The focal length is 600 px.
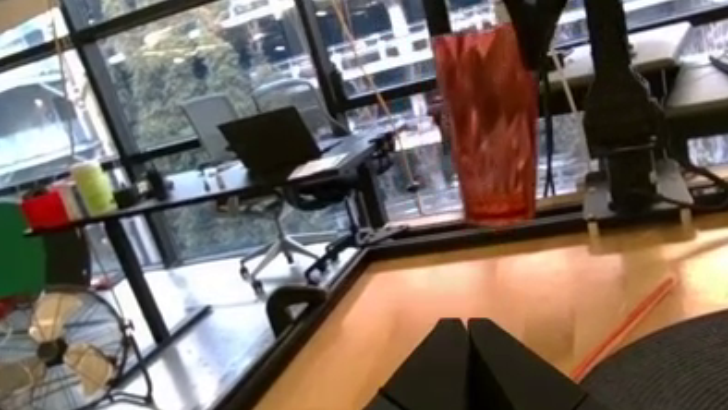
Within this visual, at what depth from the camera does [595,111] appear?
678mm

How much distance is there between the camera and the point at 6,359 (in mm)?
2494

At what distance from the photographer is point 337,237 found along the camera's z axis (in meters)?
3.514

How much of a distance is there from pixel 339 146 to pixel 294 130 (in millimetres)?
217

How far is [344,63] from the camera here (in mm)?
3510

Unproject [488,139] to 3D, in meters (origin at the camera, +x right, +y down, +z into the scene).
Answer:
(0.104, -0.054, 0.494)

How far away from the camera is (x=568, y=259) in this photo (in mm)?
672

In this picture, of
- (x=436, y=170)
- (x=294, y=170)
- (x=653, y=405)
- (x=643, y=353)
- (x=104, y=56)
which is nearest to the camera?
(x=653, y=405)

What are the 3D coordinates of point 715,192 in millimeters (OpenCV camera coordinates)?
(423, -15, 687)

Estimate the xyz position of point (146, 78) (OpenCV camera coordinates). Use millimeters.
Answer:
(-1342, -781, 3877)

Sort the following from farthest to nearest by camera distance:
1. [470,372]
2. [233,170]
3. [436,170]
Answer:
1. [436,170]
2. [233,170]
3. [470,372]

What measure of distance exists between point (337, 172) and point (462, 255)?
4.400ft

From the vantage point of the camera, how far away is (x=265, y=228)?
12.180 ft

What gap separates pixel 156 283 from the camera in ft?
12.789

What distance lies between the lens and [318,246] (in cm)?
351.1

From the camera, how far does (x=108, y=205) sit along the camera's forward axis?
2592mm

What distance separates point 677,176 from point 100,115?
392.2cm

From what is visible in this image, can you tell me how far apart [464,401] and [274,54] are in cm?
368.2

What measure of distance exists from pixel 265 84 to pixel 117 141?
1114 millimetres

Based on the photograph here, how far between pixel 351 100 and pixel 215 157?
84.7 cm

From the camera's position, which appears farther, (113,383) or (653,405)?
(113,383)

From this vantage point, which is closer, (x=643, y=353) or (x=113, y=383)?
(x=643, y=353)

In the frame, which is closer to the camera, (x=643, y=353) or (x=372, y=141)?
(x=643, y=353)
